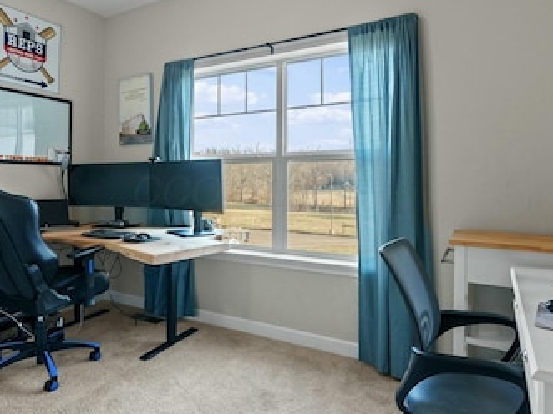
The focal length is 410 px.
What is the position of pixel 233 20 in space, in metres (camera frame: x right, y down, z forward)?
(-0.35, -1.44, 3.05)

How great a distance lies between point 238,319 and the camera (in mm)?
3133

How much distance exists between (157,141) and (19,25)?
54.8 inches

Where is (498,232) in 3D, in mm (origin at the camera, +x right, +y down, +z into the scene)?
(1168, 131, 2307)

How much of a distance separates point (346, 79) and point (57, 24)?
250 centimetres

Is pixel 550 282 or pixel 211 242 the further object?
pixel 211 242

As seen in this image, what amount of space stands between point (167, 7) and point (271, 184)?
5.87 ft

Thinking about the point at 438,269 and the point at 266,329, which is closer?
the point at 438,269

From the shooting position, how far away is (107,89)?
12.1 ft

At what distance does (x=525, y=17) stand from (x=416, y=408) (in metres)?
2.06

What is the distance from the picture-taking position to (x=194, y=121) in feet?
10.8

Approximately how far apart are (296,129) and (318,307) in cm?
127

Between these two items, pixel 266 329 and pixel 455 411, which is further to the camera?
pixel 266 329

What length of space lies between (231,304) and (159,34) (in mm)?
2359

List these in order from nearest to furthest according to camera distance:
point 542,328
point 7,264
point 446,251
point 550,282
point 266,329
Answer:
point 542,328 → point 550,282 → point 7,264 → point 446,251 → point 266,329

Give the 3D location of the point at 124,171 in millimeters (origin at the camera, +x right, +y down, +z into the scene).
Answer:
(-1272, -302, 3237)

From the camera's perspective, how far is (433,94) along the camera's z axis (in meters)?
2.46

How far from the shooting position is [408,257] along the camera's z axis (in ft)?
5.04

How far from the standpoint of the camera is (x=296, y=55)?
292cm

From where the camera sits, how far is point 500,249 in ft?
6.40

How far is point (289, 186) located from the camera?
303 cm

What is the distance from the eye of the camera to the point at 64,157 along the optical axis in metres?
3.39

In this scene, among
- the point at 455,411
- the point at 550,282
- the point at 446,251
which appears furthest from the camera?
the point at 446,251
